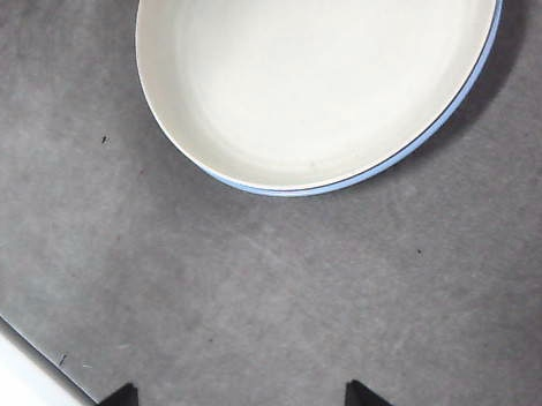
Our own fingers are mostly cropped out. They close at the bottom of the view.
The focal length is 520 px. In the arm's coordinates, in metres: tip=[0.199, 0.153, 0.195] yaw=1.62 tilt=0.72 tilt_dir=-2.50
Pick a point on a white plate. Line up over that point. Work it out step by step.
White plate: pixel (301, 97)
Spot straight below the gripper: (382, 393)
Gap right in the image ≈ -0.037 m
Gap up in the image ≈ 0.173 m
Image right, in the arm's axes = (cos(yaw), sin(yaw)) = (cos(1.62), sin(1.62)) = (-0.049, 0.999)
Image up, in the arm's axes = (-sin(yaw), cos(yaw)) = (-0.999, -0.049)
Move = gap right × image right + gap up × image up = -0.037 × (-0.049, 0.999) + 0.173 × (-0.999, -0.049) = (-0.171, -0.045) m
Target = tip + move = (0.199, 0.153) + (-0.171, -0.045) = (0.028, 0.108) m
Distance to move = √((-0.171)² + (-0.045)²) = 0.177 m
Already lined up (within 0.02 m)? 0.177 ≥ 0.02, so no
